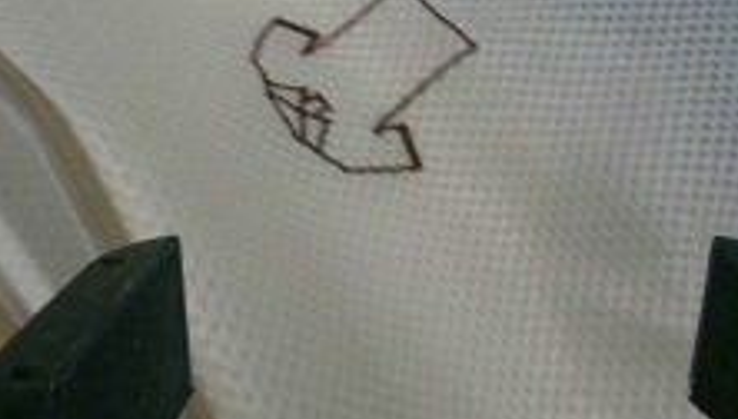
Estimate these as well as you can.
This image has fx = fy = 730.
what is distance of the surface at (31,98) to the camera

About 18 centimeters.

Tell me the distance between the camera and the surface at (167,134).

19 centimeters or so.

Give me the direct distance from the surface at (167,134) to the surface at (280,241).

The distance is about 4 centimeters.

